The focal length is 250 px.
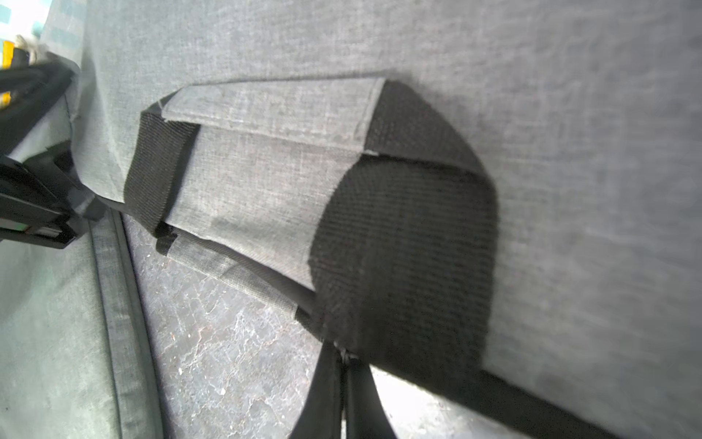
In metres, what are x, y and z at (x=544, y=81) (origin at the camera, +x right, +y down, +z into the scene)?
(0.048, -0.030, 0.060)

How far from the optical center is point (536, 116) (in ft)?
0.198

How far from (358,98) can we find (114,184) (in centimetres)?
18.2

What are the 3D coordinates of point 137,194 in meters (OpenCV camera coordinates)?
(-0.114, -0.011, 0.134)

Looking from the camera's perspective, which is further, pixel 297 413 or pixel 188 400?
pixel 188 400

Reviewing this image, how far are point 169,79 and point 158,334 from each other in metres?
0.193

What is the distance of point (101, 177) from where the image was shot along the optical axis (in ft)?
0.562

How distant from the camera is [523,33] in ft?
0.199

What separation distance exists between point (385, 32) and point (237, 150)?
0.068 metres

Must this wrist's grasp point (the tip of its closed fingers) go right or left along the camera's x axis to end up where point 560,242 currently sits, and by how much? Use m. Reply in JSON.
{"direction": "right", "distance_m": 0.052}

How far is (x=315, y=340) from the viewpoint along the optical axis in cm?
12.6

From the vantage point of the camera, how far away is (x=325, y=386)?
0.068m

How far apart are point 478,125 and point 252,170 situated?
80 mm

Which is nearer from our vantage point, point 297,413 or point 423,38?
point 423,38

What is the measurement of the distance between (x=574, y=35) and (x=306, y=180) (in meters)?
0.079

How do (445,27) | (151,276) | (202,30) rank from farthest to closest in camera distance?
(151,276)
(202,30)
(445,27)

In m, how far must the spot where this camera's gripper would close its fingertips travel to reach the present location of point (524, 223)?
0.074

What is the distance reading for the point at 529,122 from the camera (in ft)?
0.200

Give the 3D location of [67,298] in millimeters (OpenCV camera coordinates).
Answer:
(-235, 66, 207)

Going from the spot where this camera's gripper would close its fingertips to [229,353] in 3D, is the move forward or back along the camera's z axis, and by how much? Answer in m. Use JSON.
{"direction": "forward", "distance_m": 0.066}

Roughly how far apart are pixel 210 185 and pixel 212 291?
9.1 cm

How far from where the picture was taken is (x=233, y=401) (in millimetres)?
160

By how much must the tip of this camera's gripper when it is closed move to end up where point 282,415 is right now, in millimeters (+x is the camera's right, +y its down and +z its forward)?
(-36, 55, 44)

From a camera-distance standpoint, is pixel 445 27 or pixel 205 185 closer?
pixel 445 27

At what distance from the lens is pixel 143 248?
219 millimetres

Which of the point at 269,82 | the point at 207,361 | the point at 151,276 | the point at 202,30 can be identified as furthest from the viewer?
the point at 151,276

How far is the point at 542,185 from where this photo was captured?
0.198 feet
